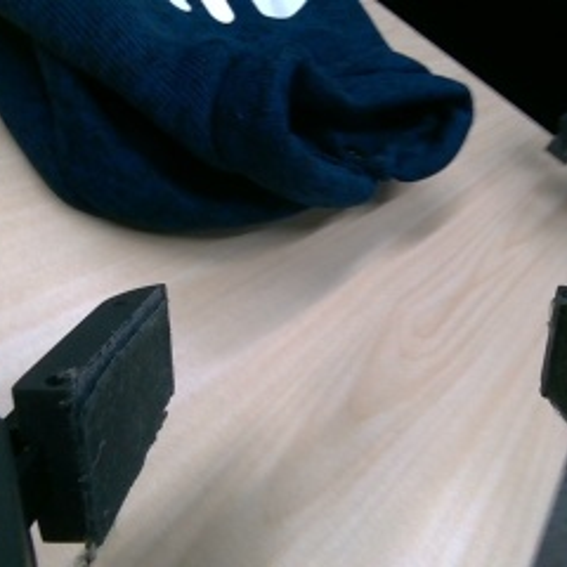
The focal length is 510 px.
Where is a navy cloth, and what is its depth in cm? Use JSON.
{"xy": [194, 124], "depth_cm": 15.8}
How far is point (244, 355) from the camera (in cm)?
15.6
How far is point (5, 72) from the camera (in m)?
0.179
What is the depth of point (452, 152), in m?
0.224
